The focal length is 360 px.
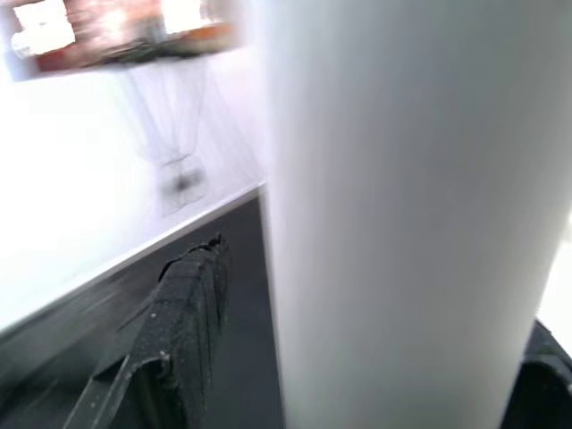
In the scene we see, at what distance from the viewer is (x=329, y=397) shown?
0.210ft

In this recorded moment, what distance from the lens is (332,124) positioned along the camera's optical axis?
44 millimetres

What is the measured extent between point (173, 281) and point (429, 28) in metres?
0.06

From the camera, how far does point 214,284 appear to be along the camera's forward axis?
82mm

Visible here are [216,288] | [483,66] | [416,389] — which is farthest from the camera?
[216,288]

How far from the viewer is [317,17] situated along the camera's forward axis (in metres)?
0.04

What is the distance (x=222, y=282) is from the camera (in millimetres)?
93

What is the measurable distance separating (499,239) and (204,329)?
55mm

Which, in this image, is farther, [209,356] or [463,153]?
[209,356]

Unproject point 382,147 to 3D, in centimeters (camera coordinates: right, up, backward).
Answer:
(1.1, 0.7, -4.2)

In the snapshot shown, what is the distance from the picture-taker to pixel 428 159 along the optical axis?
4.2cm

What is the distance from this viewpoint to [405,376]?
0.06 m

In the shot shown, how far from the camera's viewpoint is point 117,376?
0.187ft

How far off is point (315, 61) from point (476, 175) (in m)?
0.02

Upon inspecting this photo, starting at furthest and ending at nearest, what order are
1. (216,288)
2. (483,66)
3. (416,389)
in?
(216,288)
(416,389)
(483,66)

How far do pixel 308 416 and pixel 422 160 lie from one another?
0.05 meters

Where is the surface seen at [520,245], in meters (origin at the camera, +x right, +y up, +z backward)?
(0.031, -0.005, -0.048)

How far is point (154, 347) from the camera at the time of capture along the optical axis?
0.198 feet

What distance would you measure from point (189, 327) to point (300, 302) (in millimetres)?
22

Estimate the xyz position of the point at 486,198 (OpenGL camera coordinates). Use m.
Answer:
(0.024, 0.001, -0.043)

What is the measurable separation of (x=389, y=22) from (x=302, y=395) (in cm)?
6.2

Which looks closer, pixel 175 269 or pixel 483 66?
pixel 483 66

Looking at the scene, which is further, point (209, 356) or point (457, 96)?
point (209, 356)
